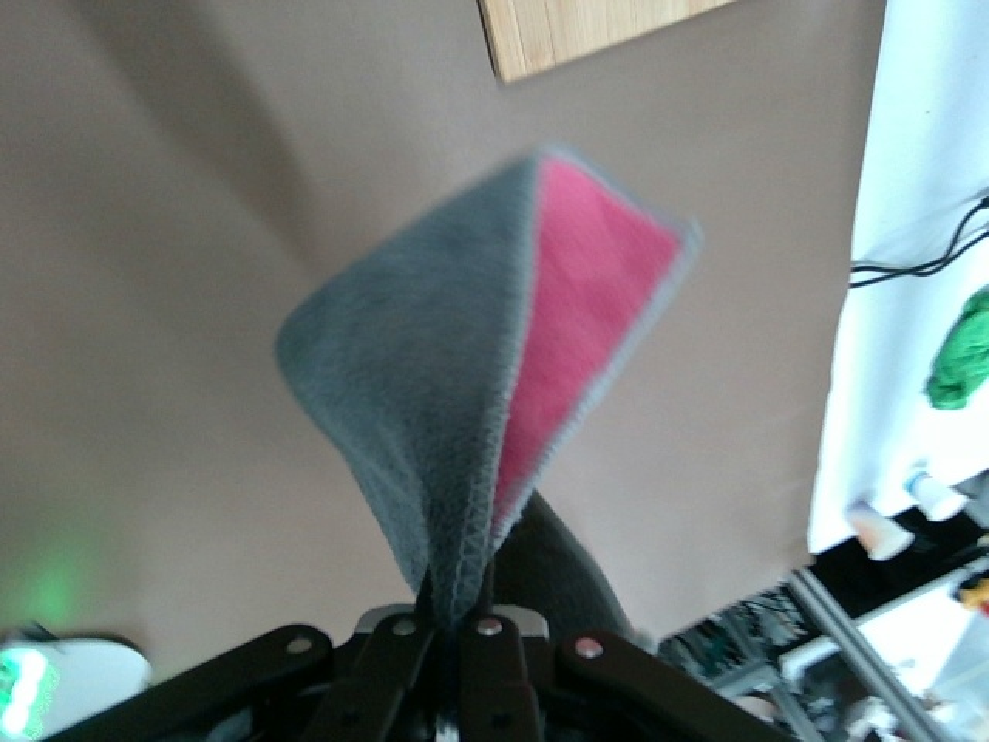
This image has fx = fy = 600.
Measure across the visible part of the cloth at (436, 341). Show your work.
Real size ≈ 9.2 cm
Opposite edges: (336, 277), (572, 428)
Size in pixels = sqrt((572 - 336)^2 + (428 - 277)^2) = 280 px
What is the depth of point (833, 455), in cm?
92.5
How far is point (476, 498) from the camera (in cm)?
14.8
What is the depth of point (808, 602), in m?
1.132
